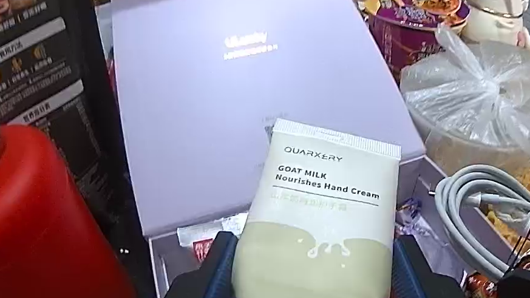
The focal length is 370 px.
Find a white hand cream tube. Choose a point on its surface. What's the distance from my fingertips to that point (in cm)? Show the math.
Where the fingertips would meet: pixel (310, 241), depth ~ 13.1 cm
White hand cream tube: pixel (311, 269), depth ~ 10.5 cm
Forward = object depth - fingertip depth = 10.5 - 13.1 = -2.6 cm
Right of the fingertips ~ 0.0 cm
Down from the fingertips ~ 0.2 cm
Straight-line distance = sqrt(forward**2 + right**2 + down**2) = sqrt((-2.6)**2 + 0.0**2 + 0.2**2) = 2.6 cm
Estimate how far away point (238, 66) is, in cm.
28.5
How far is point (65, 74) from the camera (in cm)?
21.8
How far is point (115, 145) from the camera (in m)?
0.277
